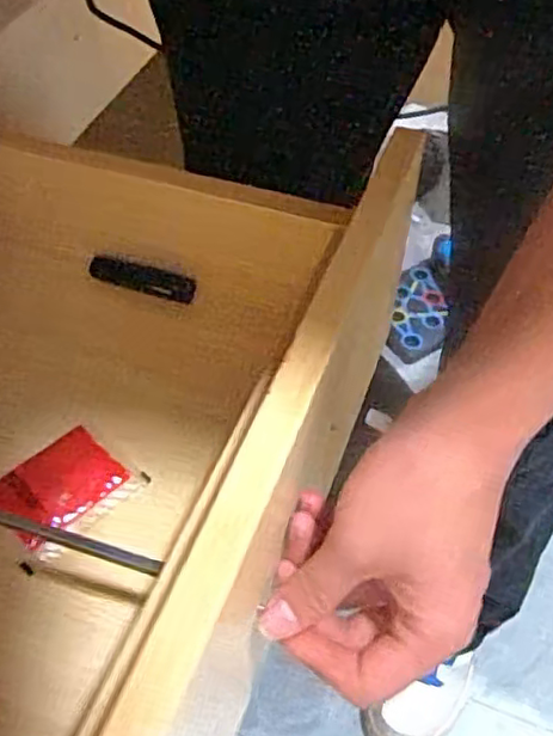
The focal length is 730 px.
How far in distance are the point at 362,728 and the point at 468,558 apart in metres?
0.68

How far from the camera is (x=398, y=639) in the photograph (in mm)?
272

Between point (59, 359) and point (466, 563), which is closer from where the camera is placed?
point (466, 563)

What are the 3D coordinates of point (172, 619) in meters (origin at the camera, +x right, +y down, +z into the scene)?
(-0.032, 0.078, 0.223)

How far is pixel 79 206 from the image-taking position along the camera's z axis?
1.555ft

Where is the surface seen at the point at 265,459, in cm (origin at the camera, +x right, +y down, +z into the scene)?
(-0.4, 3.3, 26.1)

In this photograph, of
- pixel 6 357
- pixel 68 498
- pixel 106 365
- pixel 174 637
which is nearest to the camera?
pixel 174 637

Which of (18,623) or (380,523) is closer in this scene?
(380,523)

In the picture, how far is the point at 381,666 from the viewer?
0.894 feet

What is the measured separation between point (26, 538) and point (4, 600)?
0.03 m

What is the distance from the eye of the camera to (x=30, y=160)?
446mm

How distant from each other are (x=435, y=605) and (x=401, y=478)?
47mm

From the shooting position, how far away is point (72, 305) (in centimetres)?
47.0

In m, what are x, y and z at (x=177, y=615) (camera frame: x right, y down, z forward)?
(-0.031, 0.077, 0.224)

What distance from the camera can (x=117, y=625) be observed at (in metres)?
0.34

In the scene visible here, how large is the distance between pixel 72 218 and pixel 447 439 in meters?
0.31

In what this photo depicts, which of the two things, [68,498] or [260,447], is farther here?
[68,498]

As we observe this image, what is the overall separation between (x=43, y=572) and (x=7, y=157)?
0.25 m

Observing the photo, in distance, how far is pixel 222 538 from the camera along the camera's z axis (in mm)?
240

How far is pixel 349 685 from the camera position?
27.6 centimetres

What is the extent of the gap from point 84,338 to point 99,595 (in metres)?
0.18

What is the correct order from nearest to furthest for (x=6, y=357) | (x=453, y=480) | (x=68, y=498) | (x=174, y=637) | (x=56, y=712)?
1. (x=174, y=637)
2. (x=453, y=480)
3. (x=56, y=712)
4. (x=68, y=498)
5. (x=6, y=357)

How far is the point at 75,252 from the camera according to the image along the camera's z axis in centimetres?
47.2
